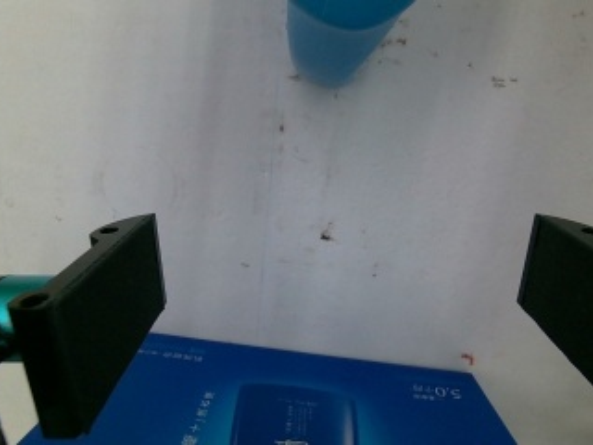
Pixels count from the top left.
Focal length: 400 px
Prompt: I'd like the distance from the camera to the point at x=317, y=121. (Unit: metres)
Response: 0.252

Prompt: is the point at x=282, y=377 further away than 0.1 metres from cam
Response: Yes.

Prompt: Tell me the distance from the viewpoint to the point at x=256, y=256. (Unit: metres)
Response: 0.270

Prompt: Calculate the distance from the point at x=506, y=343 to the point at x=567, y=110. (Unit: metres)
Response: 0.160

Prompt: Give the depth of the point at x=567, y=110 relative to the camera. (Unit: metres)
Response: 0.245

